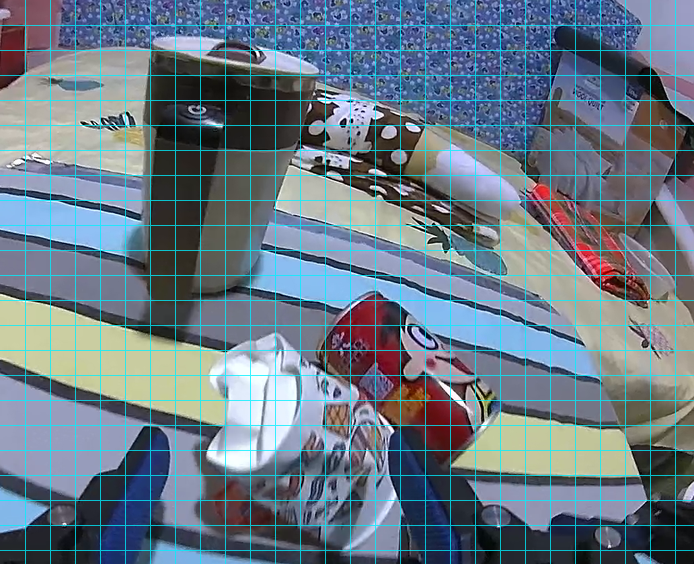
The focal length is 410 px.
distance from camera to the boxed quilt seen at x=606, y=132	98.1 centimetres
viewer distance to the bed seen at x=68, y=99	61.1 centimetres
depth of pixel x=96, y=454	13.3 centimetres
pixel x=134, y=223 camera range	25.9 centimetres
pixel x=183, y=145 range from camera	13.6 centimetres
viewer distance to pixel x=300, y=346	22.5 centimetres
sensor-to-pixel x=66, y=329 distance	17.2 centimetres
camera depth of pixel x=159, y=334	19.5 centimetres
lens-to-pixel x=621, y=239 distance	102.3 centimetres
